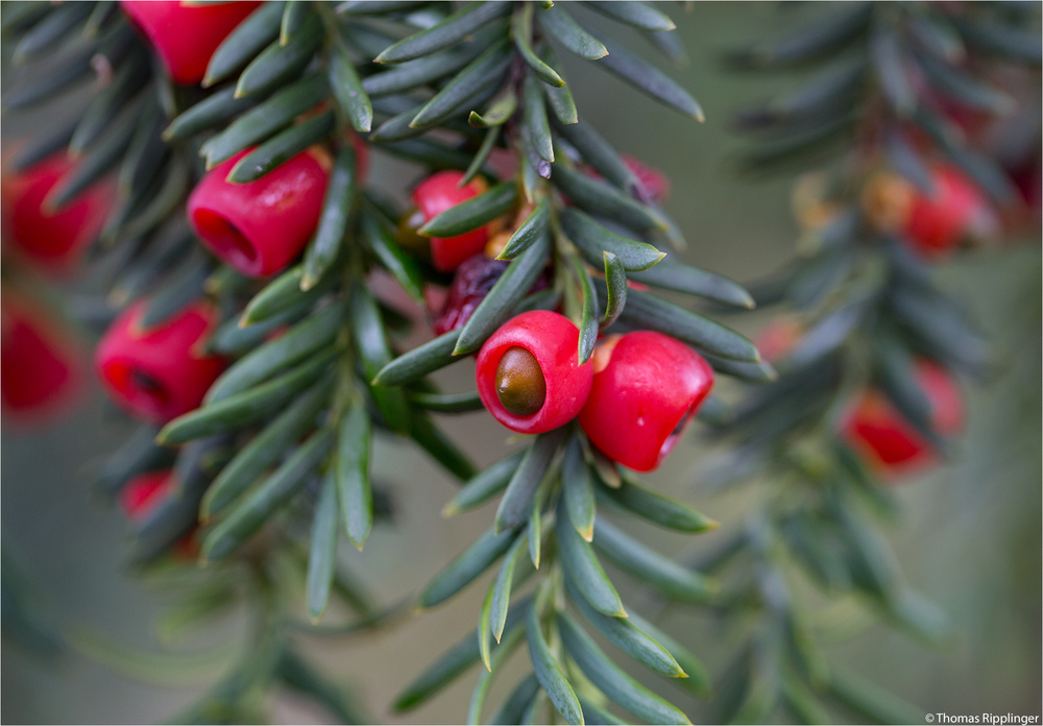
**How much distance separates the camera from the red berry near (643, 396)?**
0.083 m

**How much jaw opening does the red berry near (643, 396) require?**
0.011 m

